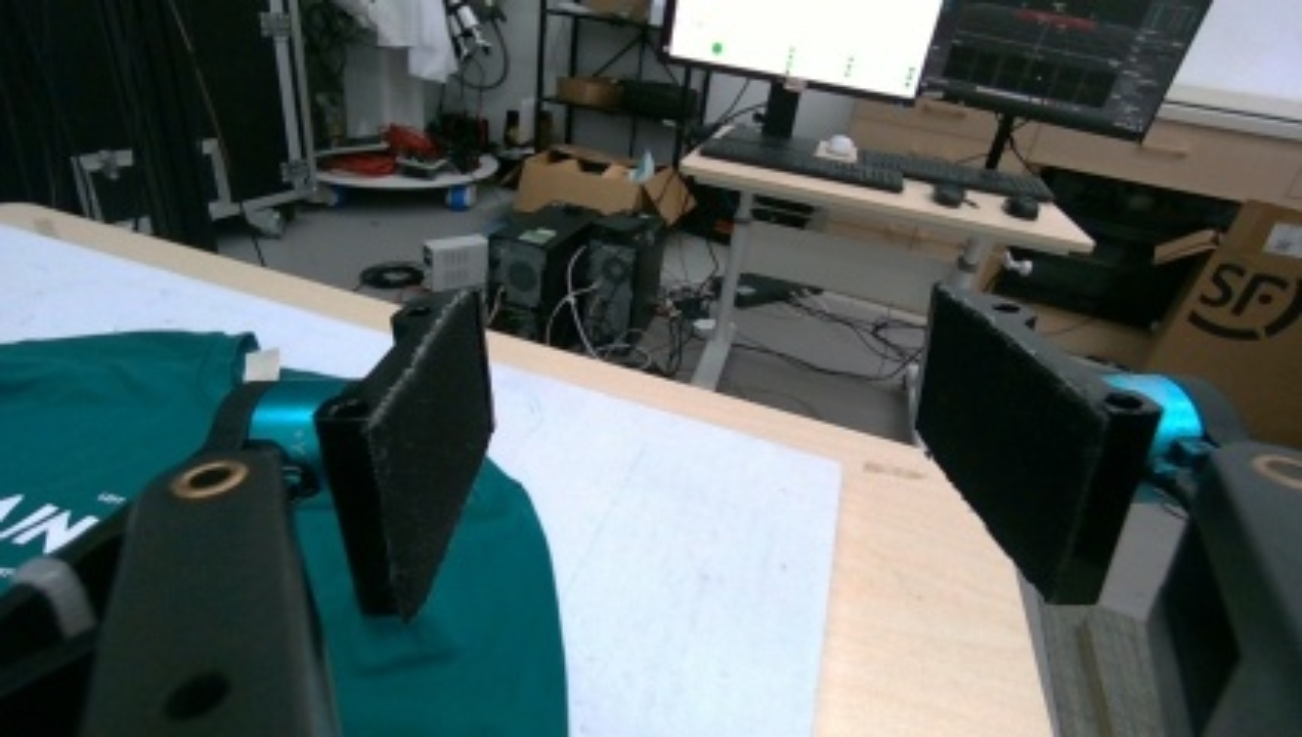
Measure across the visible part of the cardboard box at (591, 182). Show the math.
True size ≈ 71.4 cm
Endpoints: (525, 177), (690, 191)
Size in pixels = √((690 - 525)² + (191 - 177)²) = 166 px
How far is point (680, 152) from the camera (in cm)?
293.2
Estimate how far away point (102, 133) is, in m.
1.723
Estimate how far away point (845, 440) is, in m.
0.505
